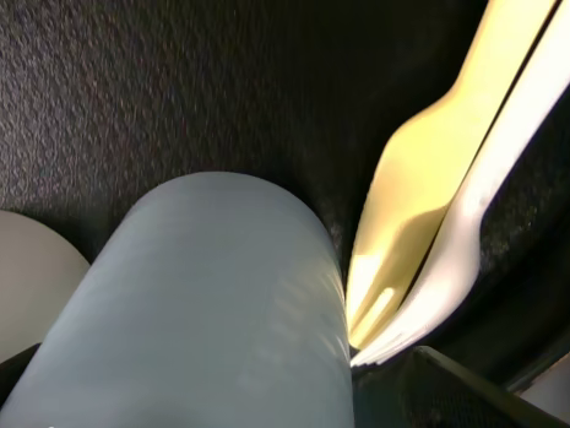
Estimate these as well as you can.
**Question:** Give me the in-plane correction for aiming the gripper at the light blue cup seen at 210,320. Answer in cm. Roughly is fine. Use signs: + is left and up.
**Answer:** [0, 2]

